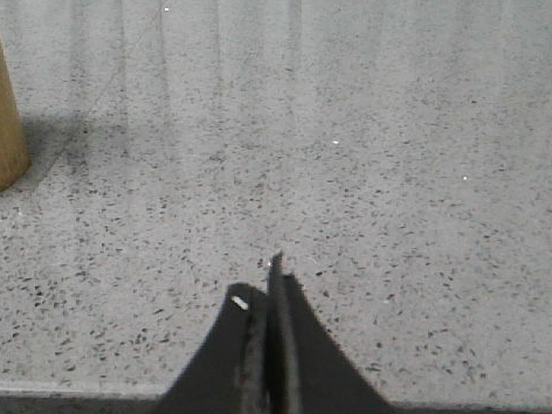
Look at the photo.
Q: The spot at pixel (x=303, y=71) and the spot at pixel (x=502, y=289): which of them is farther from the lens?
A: the spot at pixel (x=303, y=71)
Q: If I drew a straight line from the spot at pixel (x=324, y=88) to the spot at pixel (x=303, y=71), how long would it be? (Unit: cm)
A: 3.2 centimetres
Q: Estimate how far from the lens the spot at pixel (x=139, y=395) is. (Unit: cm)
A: 18.0 centimetres
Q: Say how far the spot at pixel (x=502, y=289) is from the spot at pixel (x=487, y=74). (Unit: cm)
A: 22.4 centimetres
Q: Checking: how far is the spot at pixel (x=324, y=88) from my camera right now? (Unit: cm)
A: 38.0 centimetres
